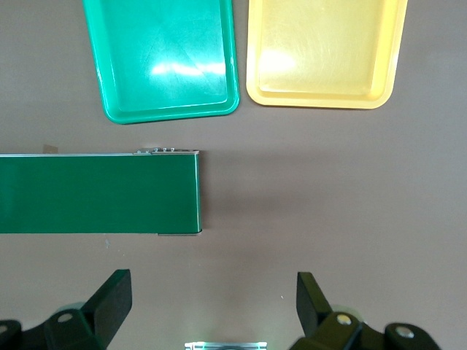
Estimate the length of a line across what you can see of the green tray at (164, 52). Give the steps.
Real span: about 25.1 cm
Opposite edges: (94, 62), (234, 51)
Span in pixels = sqrt((234 - 94)^2 + (62 - 51)^2) = 140 px
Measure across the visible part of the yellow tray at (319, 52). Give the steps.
Real span: about 26.3 cm
Opposite edges: (247, 54), (398, 54)
Span in pixels = 398 - 247 = 151 px
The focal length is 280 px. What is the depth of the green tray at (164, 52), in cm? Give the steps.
Depth = focal length * real span / span in pixels = 280 * 25.1 / 140 = 50.2 cm
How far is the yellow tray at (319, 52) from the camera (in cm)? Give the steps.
Depth = focal length * real span / span in pixels = 280 * 26.3 / 151 = 48.8 cm
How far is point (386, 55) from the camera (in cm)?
50.0
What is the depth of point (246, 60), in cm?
51.8
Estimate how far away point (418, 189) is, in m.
0.579
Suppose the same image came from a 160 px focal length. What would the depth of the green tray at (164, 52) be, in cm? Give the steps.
Depth = focal length * real span / span in pixels = 160 * 25.1 / 140 = 28.7 cm
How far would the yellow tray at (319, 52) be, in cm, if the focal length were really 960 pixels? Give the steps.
Depth = focal length * real span / span in pixels = 960 * 26.3 / 151 = 167.2 cm
